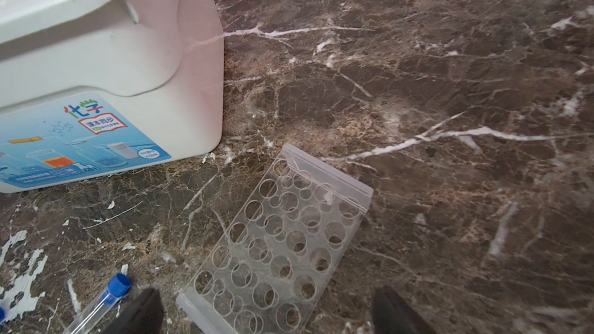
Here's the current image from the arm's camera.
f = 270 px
To place the bin located at (52, 69) at the rack located at (278, 254), the robot would have to move it horizontally to the right in the image.
In image terms, the vertical direction the rack located at (278, 254) must move to reach the bin located at (52, 69) is up.
